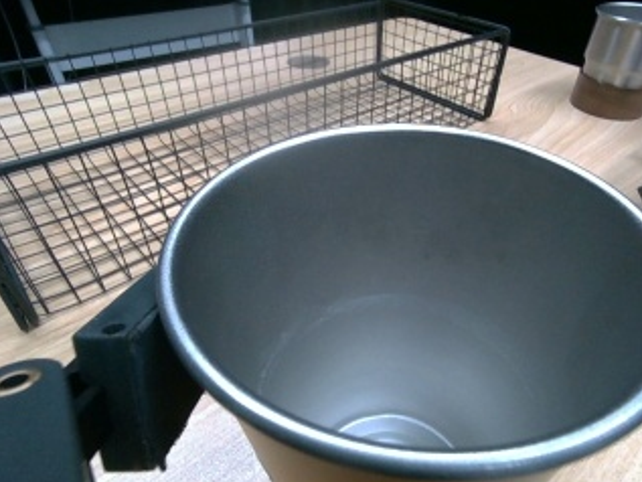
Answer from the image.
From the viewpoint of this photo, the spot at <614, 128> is 15 in away.
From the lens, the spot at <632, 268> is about 3 in away.
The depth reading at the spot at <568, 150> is 14 in.
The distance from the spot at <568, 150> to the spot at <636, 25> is 5 in.
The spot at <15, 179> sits 13 in from the camera.
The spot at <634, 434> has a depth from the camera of 6 in.
